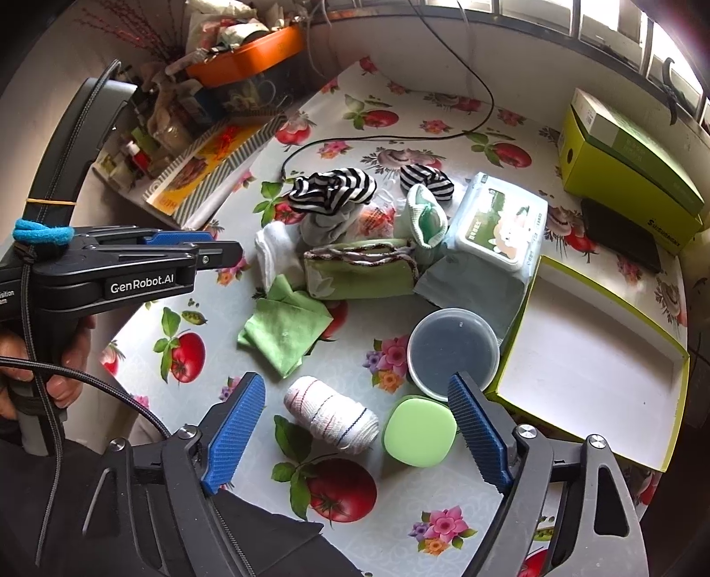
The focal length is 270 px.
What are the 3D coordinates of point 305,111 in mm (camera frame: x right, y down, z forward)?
(-90, -349, 408)

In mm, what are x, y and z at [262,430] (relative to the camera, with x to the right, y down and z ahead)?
(-94, 133, 246)

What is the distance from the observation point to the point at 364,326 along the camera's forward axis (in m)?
0.271

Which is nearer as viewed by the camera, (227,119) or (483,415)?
(483,415)

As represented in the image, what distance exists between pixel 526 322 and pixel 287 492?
293 mm

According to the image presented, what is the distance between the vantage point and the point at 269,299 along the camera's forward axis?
0.949ft

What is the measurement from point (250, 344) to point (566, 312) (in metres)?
0.348

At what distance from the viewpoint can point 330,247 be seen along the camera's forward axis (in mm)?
281

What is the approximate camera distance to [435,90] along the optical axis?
0.431m

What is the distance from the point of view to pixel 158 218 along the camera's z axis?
467mm

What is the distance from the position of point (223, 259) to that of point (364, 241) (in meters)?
0.146

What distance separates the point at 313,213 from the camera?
0.253 metres

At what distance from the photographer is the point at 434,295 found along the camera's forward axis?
0.238 metres

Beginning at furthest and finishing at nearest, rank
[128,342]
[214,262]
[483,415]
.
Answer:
[128,342] → [214,262] → [483,415]

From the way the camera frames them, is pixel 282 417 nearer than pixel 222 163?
Yes

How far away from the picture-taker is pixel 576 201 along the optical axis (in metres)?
0.283

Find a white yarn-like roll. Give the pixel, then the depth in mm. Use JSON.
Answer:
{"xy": [330, 415], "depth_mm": 202}

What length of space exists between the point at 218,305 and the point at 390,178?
287mm
